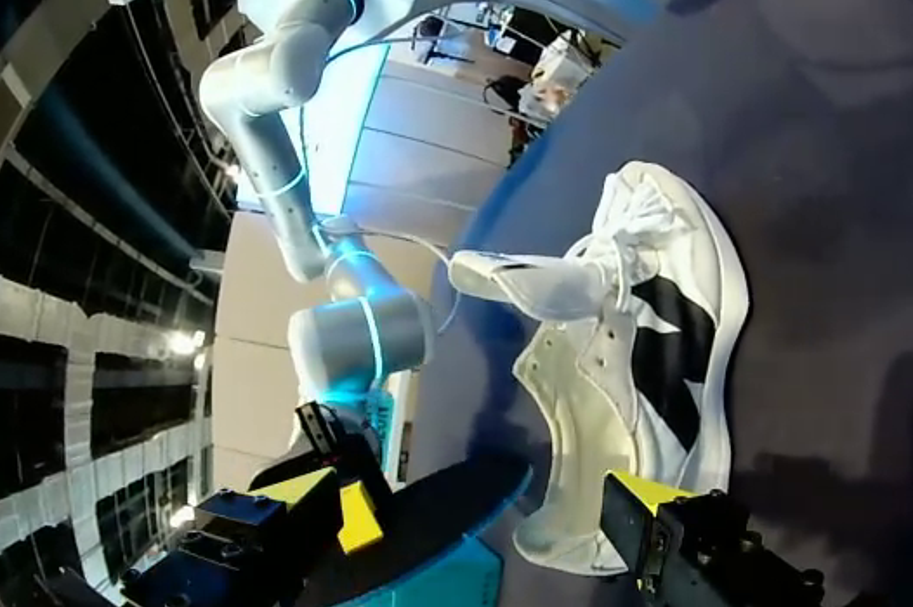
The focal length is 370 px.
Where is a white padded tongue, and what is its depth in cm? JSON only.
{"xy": [547, 287], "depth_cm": 16.4}
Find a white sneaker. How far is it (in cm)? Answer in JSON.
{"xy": [643, 307], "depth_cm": 18.6}
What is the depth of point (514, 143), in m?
2.595
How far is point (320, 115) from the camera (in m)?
1.588
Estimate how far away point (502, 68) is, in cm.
227.7
